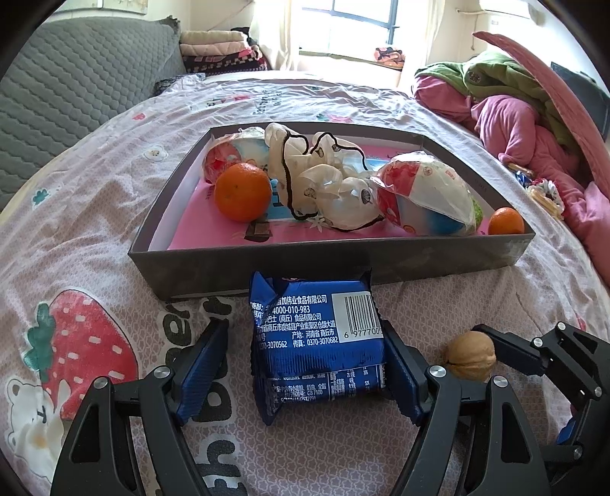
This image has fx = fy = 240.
Judging by depth only, is the point at [341, 442] nearer to the viewer than the point at [485, 192]?
(A) Yes
(B) No
(A)
Depth reading at the point at [311, 267]?
(A) 5 cm
(B) 12 cm
(C) 51 cm
(D) 24 cm
(B)
Along the viewing direction, how far away is the point at [303, 159]?
(A) 6 cm
(B) 2 cm
(C) 12 cm
(D) 3 cm
(C)
